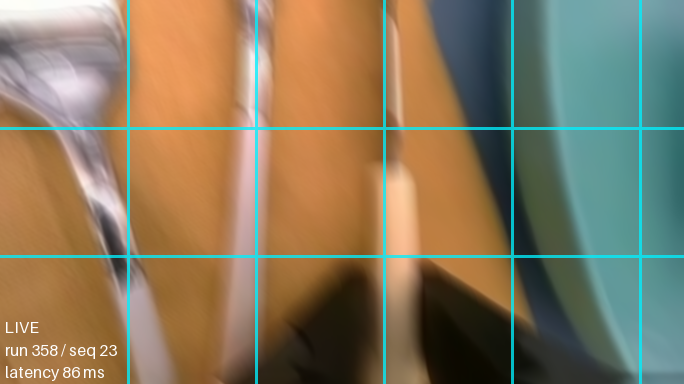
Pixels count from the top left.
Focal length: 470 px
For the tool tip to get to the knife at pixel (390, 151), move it 0.001m to the right, 0.030m up and 0.004m forward.
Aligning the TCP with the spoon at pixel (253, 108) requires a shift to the left.
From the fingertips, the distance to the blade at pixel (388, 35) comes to 0.057m.
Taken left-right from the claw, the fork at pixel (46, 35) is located 0.059m to the left.
